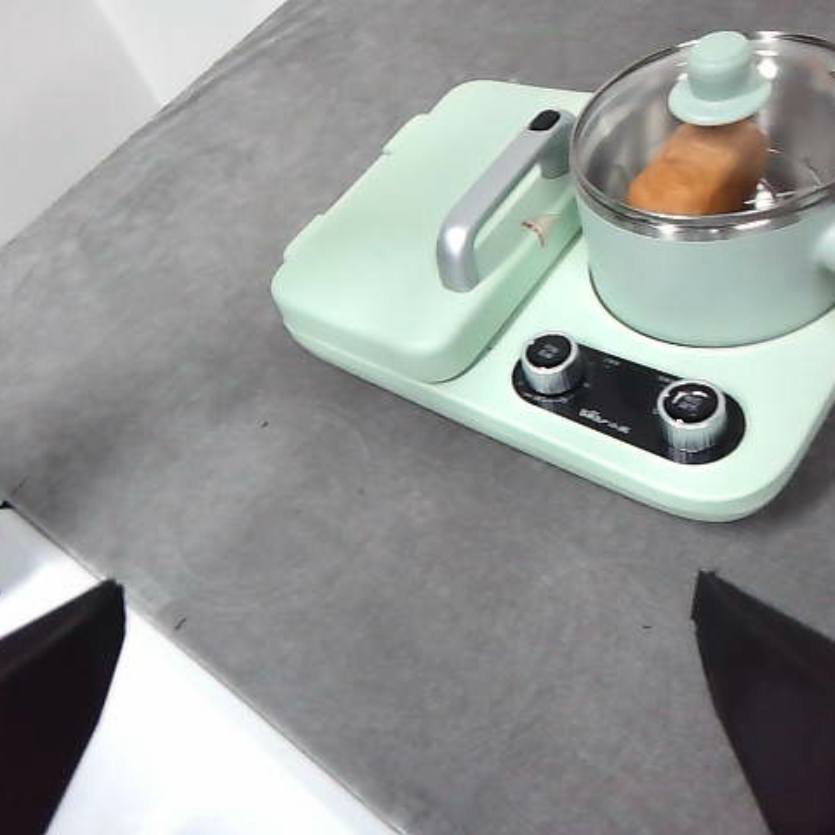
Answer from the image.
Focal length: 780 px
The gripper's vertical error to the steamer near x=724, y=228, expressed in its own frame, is 2.0 cm up.
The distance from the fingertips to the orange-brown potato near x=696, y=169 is 35.5 cm.
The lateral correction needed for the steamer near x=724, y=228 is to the right.
